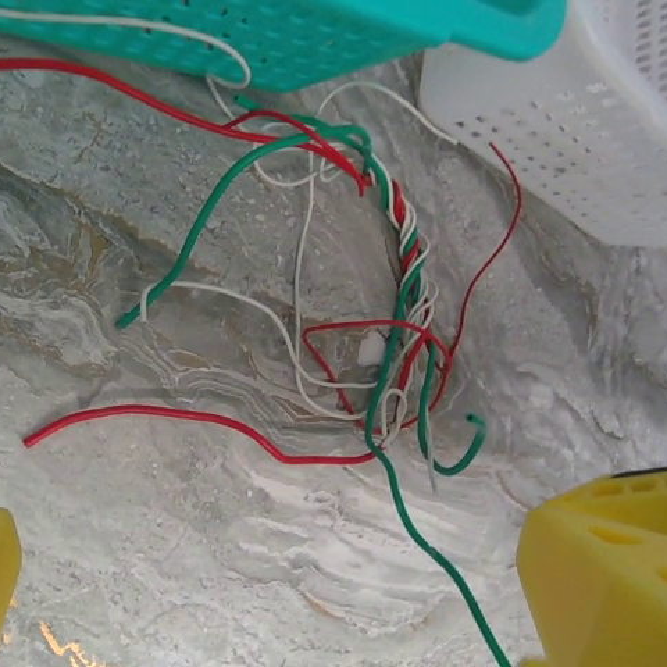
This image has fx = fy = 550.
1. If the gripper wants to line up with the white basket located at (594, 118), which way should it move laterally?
right
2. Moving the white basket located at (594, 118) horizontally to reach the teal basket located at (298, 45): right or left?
left
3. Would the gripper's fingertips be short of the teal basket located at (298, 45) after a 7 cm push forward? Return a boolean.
True
